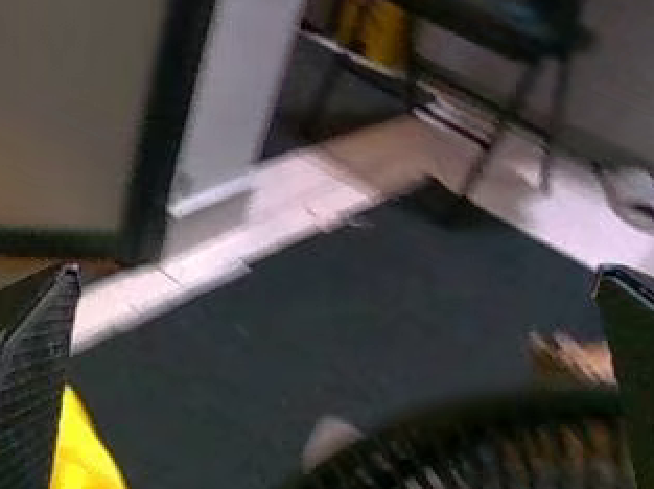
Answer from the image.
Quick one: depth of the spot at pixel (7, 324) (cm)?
9 centimetres from the camera.
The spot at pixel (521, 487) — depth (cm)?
Looks like 28 centimetres.
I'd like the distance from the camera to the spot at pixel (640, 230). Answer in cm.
I'd estimate 196 centimetres.
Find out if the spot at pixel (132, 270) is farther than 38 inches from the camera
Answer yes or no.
Yes
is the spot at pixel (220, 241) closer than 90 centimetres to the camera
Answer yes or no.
No
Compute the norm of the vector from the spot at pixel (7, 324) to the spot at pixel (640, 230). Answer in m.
~2.01 metres
